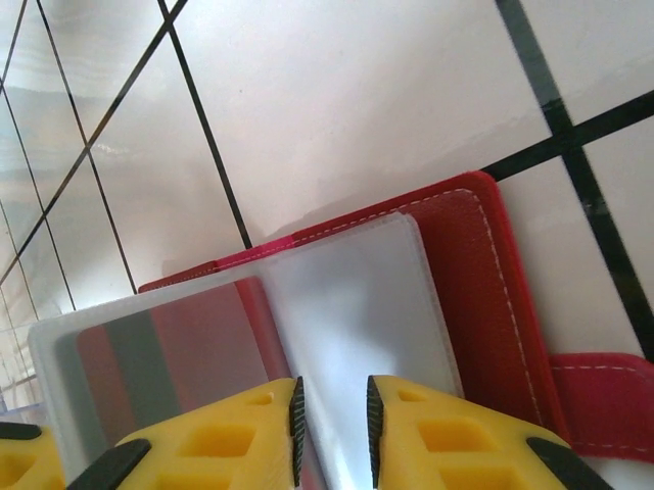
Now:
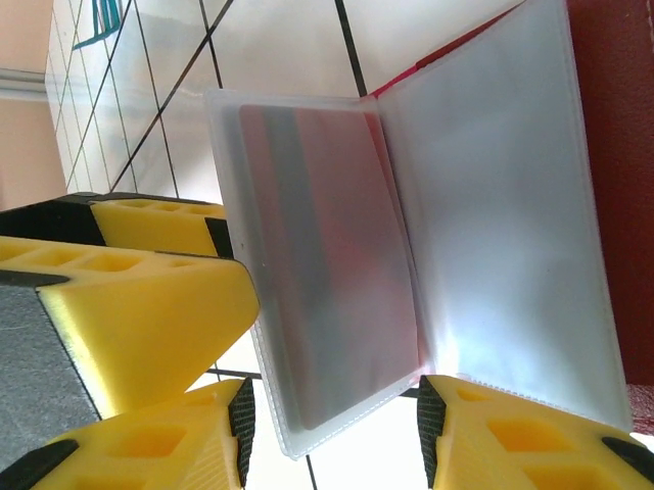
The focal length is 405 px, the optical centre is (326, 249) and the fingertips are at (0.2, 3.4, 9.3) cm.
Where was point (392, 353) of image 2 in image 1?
out of view
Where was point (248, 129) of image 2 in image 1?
[87, 349]
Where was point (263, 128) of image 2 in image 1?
[106, 341]
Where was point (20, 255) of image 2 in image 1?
out of view
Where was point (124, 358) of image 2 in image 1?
out of view
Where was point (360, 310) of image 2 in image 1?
out of view
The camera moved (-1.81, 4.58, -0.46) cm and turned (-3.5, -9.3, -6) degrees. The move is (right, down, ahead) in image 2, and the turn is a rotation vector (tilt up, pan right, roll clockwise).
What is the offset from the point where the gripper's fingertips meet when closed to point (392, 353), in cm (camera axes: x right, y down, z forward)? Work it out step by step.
In image 1: out of view, so can't triangulate
Depth by eye ≈ 13.1 cm
Right of the camera = (x − centre x) × depth ÷ focal length = (392 − 326) × 13.1 ÷ 405 = 2.1 cm
Down from the camera = (y − centre y) × depth ÷ focal length = (353 − 249) × 13.1 ÷ 405 = 3.4 cm
Offset = (right, down, depth) − fingertips = (2.1, 3.4, 13.1) − (0.2, 3.4, 9.3) = (1.9, 0.0, 3.8) cm
Is that point where the fingertips would close? no
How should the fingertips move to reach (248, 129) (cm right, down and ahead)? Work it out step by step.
In image 1: (87, 349)
Lens distortion: small
Without the rotation = (87, 349) rotated by (3.5, 9.3, 6) degrees = (164, 297)
Shift in y = 297 − 129 = 168 px
Pixels from centre = 297 − 249 = 48 px
Depth = (focal length × move down − pixels from centre × move ahead) ÷ shift = (405 × 4.58 − 48 × (-0.46)) ÷ 168 = (1854.9 − (-22.08)) ÷ 168 = 1876.98 ÷ 168 = 11.2 cm
Right of the camera = (x − centre x) × depth ÷ focal length = (248 − 326) × 11.2 ÷ 405 = -2.2 cm
Down from the camera = (y − centre y) × depth ÷ focal length = (129 − 249) × 11.2 ÷ 405 = -3.3 cm
Offset = (right, down, depth) − fingertips = (-2.2, -3.3, 11.2) − (0.2, 3.4, 9.3) = (-2.4, -6.7, 1.9) cm
Is that point where the fingertips would close? no
